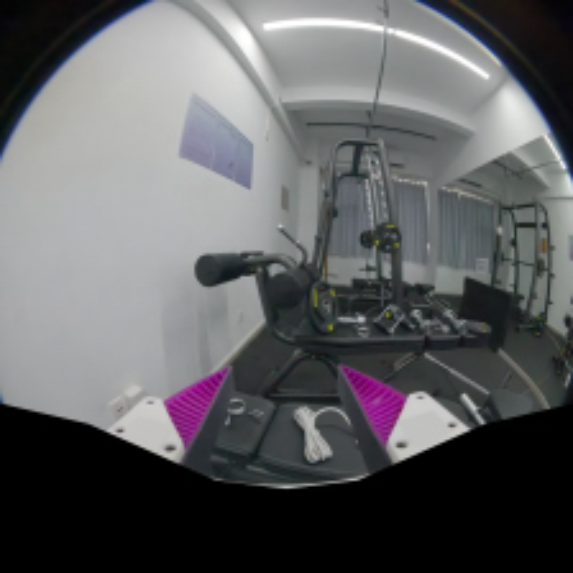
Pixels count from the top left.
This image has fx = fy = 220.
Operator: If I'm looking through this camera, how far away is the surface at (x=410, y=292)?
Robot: 2.83 m
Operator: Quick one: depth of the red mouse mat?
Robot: This image doesn't seem to have a red mouse mat in it.
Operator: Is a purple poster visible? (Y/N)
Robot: Y
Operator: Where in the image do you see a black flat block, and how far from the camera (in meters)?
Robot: (x=241, y=425), 0.55 m
